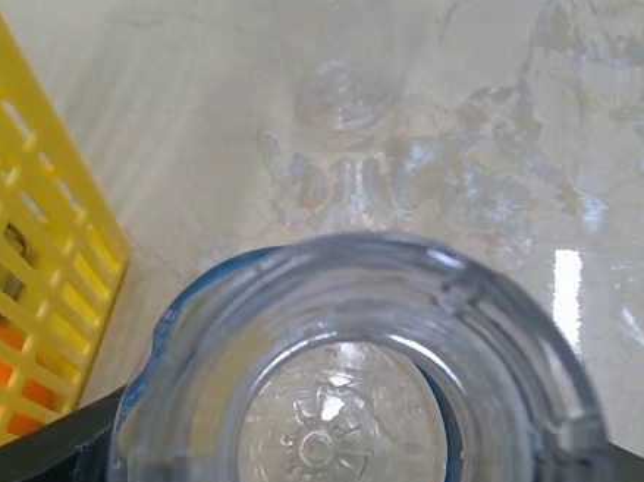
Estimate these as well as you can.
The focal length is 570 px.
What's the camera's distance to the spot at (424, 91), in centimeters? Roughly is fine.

36

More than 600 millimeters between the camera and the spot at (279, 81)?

No

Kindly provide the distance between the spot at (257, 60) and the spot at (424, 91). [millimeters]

111

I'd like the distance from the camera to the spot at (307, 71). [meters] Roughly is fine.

0.32

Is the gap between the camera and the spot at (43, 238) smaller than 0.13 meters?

No

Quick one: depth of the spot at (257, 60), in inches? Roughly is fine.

15

